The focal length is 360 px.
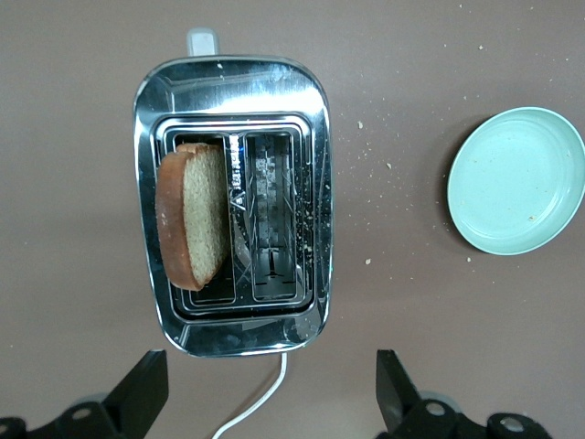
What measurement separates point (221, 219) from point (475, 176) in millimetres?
356

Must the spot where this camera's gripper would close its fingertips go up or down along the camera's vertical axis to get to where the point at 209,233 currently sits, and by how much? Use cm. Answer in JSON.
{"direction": "up", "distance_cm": 5.4}

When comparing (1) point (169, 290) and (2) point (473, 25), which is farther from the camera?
(2) point (473, 25)

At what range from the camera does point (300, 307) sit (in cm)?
30.3

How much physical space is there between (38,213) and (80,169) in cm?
7.8

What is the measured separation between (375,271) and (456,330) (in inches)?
6.62

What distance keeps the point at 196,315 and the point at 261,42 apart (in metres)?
0.319

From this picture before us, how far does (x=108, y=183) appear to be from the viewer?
1.432 ft

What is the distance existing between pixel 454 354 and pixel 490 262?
0.508ft

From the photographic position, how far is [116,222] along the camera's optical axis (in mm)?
448

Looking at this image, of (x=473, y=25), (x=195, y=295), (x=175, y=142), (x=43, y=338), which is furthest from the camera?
(x=43, y=338)

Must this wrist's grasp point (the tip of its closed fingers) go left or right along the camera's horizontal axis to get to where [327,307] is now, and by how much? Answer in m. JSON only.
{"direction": "right", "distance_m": 0.039}

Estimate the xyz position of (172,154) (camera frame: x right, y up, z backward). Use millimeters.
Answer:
(-84, 48, -243)

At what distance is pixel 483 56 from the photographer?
0.448 metres

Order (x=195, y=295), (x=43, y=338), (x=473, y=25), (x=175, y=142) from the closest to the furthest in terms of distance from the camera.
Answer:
(x=175, y=142) → (x=195, y=295) → (x=473, y=25) → (x=43, y=338)

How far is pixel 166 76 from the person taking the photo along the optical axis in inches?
9.90

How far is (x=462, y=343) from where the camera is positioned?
54.3cm

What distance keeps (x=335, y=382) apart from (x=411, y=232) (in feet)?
0.834

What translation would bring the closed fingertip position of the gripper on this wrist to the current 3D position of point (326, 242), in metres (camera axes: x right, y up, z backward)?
(0.036, 0.046, -0.128)

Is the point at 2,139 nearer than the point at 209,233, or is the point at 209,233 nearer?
the point at 209,233

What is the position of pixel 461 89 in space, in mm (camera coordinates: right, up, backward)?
(214, 173, -454)

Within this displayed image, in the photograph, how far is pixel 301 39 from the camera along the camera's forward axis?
16.60 inches

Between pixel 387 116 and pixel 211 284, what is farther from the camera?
pixel 387 116

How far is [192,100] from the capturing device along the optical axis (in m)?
0.255

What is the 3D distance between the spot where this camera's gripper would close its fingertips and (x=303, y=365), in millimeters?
389

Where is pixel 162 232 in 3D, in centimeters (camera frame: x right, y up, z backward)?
(-8.6, -0.6, -22.9)

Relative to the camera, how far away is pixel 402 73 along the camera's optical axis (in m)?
0.443
